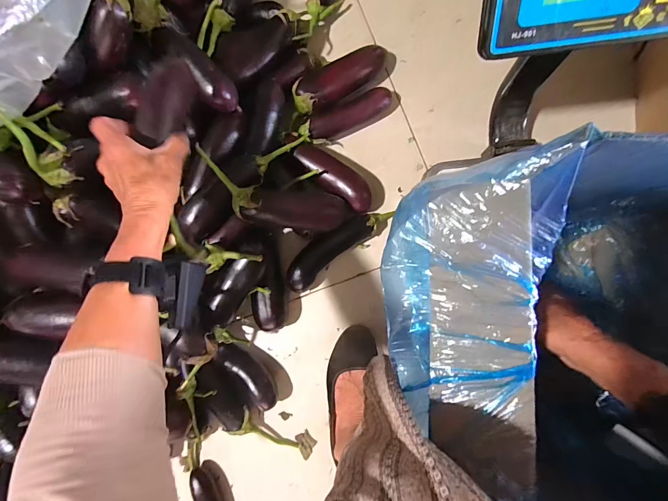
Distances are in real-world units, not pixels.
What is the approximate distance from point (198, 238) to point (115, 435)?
324 millimetres

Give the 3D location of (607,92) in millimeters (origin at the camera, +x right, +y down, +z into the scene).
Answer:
(454, -263, 542)

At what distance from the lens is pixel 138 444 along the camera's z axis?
227 mm

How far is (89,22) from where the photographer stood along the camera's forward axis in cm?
43.5

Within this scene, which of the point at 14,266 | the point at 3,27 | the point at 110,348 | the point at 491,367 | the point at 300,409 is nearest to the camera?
the point at 110,348

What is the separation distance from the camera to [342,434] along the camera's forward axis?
522 millimetres

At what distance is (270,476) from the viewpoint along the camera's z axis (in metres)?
0.601

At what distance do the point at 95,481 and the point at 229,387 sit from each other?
0.382 metres

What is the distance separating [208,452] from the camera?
61.7 centimetres

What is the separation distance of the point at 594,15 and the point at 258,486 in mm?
791

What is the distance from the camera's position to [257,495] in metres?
0.599

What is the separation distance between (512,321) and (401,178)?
14.46 inches

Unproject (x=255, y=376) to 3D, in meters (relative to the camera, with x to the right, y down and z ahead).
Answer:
(-0.136, 0.218, 0.574)

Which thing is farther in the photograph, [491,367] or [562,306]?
[562,306]

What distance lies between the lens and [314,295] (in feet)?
1.988

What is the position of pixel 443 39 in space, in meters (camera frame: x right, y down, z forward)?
(0.196, -0.379, 0.586)

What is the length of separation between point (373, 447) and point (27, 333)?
46.1cm

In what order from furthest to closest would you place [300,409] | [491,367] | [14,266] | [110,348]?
[300,409], [14,266], [491,367], [110,348]

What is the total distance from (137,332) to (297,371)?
1.238 ft

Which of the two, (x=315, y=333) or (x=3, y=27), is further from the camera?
(x=315, y=333)

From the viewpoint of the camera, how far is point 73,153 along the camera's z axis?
41.8 centimetres

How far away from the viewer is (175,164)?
0.359m

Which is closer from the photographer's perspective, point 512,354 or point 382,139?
point 512,354
